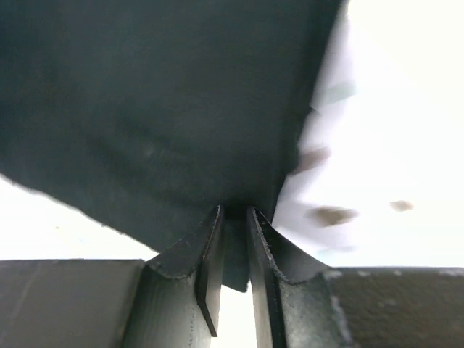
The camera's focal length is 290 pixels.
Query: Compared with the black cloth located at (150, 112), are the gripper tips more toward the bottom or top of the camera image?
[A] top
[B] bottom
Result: B
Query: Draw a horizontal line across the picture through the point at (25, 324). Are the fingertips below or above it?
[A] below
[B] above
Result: B
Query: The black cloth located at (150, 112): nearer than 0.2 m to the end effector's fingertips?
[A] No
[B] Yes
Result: B
